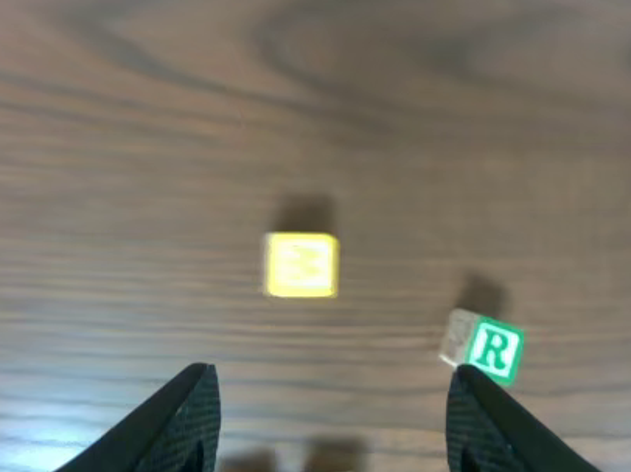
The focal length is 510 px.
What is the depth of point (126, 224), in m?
0.26
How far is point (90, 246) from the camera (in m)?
0.26
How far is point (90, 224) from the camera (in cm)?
25.5
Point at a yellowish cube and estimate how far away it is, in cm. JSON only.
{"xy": [302, 252], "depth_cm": 24.5}
